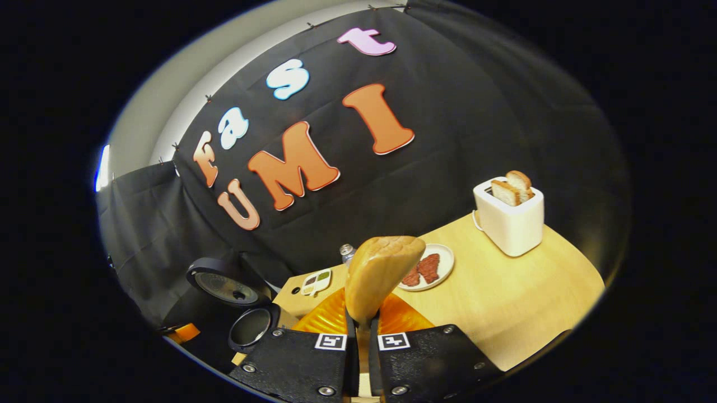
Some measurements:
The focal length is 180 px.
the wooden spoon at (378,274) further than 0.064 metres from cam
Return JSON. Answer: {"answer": true}
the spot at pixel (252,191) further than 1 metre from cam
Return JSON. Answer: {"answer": false}
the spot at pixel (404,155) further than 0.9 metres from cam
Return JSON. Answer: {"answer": false}
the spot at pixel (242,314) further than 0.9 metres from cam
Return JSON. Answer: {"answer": false}
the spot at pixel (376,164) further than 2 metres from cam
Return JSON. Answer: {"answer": false}
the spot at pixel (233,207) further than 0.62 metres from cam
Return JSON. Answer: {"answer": true}
